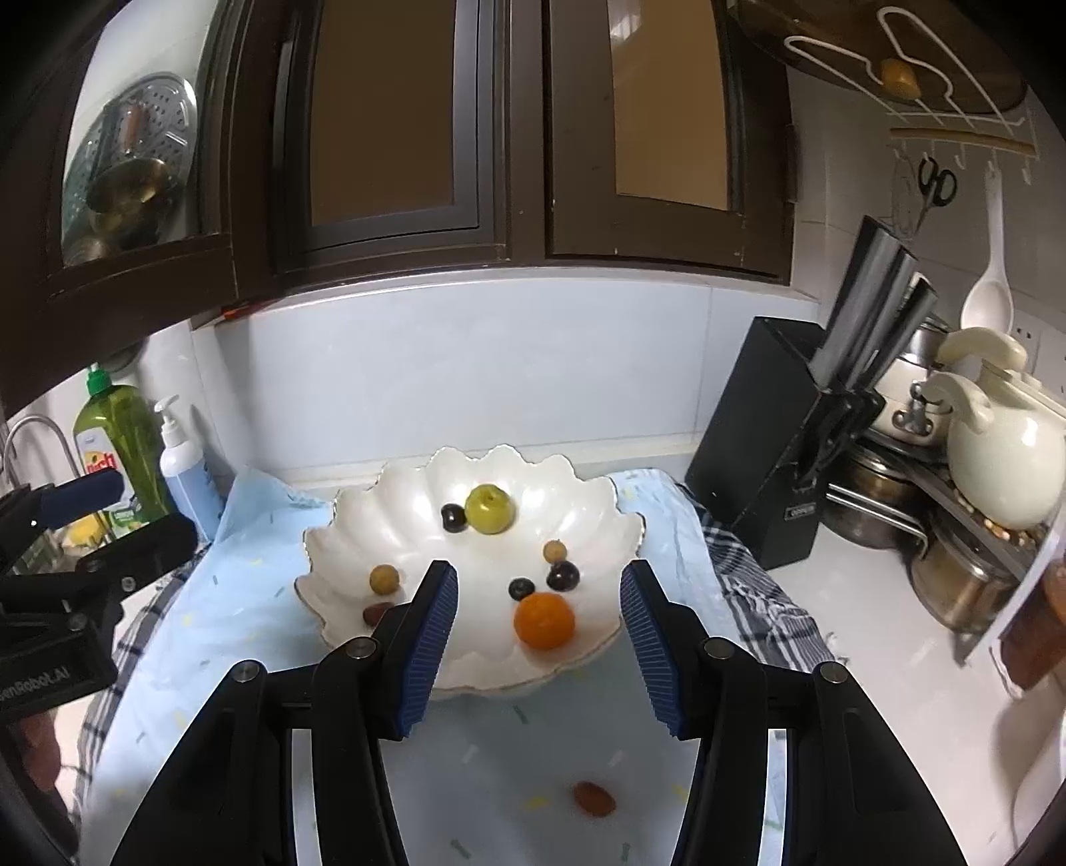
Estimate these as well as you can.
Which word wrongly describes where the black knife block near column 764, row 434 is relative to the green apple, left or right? left
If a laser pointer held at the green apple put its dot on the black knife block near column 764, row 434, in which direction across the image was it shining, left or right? right
